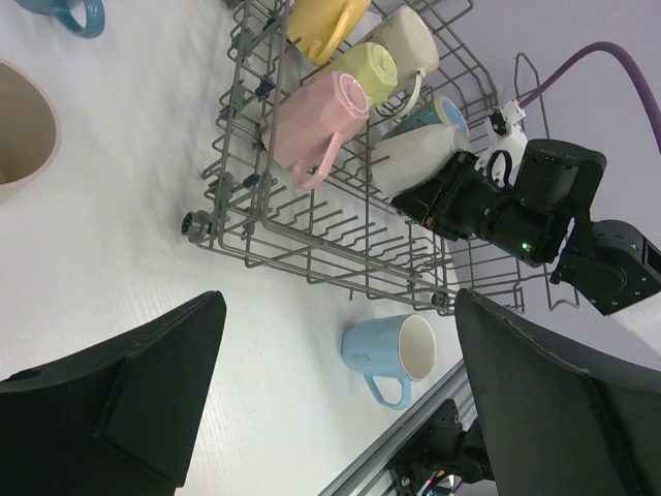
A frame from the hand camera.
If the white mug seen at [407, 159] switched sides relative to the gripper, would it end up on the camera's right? no
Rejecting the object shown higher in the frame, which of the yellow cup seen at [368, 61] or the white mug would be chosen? the white mug
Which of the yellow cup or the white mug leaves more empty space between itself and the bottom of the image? the yellow cup
